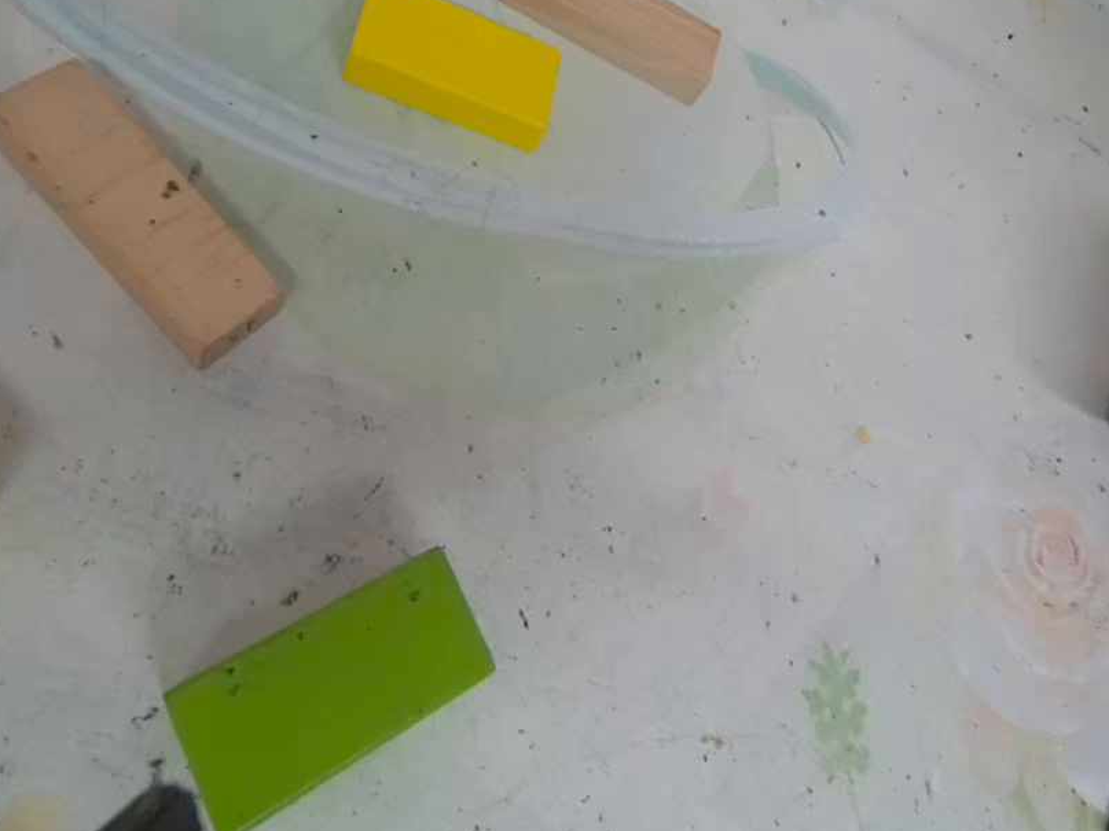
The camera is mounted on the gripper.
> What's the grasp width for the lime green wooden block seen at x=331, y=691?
1.2 inches
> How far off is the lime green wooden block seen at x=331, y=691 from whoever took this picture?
7.6 inches
